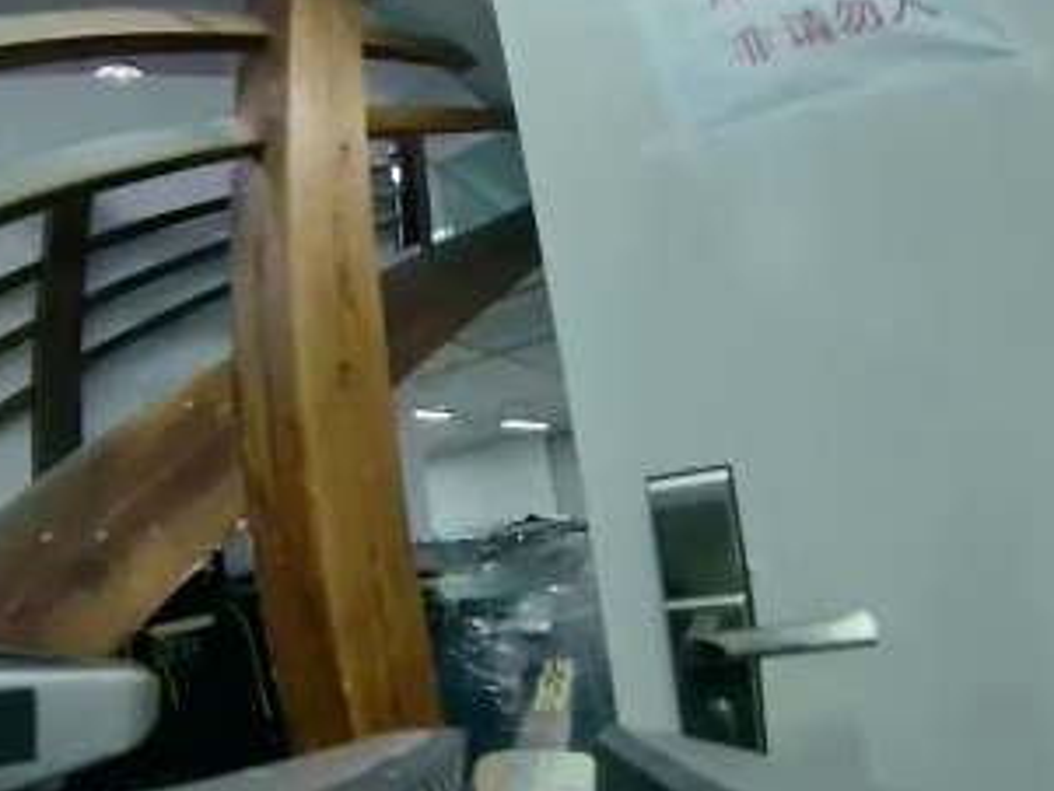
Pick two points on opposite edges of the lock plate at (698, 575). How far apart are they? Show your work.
True span ≈ 6.8 cm
Opposite edges: (667, 619), (754, 606)
Span in the image = √((754 - 667)² + (619 - 606)²) = 88 px
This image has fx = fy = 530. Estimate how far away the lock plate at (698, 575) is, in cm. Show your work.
Depth = focal length · true span / span in the image = 530 · 6.8 / 88 = 41.0 cm
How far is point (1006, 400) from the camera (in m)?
0.292
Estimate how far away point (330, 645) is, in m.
0.545
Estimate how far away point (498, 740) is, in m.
1.023
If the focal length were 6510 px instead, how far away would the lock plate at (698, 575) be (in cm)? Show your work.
Depth = focal length · true span / span in the image = 6510 · 6.8 / 88 = 503.0 cm
